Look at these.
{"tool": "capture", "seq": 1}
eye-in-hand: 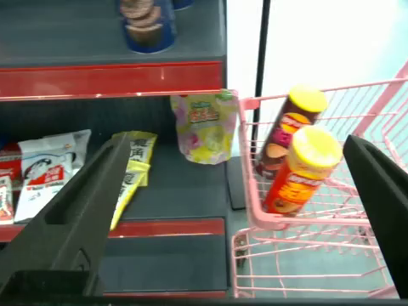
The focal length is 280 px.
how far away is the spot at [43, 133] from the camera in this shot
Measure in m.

0.857 m

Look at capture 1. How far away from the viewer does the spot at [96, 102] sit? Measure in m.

0.766 m

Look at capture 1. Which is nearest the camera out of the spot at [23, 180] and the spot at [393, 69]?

The spot at [23, 180]

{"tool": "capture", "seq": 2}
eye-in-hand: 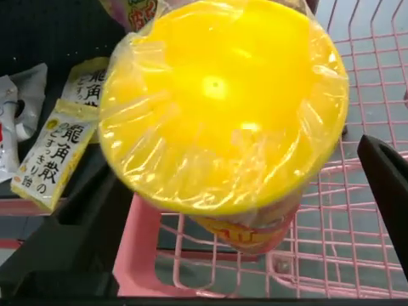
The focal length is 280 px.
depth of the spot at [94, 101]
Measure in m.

0.528 m

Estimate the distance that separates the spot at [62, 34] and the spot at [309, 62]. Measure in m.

0.591 m

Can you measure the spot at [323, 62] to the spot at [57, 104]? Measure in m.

0.592 m

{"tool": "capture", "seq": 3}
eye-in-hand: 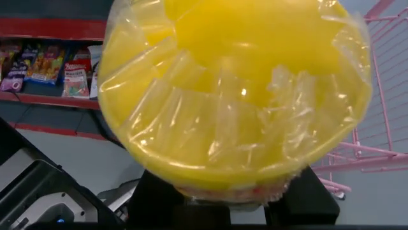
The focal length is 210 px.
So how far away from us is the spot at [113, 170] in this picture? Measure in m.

1.211 m

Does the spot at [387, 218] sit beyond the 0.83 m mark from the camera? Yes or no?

Yes

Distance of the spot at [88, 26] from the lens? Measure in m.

0.416 m

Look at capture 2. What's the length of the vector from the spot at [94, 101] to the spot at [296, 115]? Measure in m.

0.522 m

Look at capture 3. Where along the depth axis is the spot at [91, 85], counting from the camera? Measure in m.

0.849 m

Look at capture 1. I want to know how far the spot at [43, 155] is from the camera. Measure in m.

0.749 m

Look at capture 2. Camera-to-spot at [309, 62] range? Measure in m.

0.065 m

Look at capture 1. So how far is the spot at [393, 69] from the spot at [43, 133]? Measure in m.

2.227 m

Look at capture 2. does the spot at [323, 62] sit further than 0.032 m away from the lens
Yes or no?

Yes

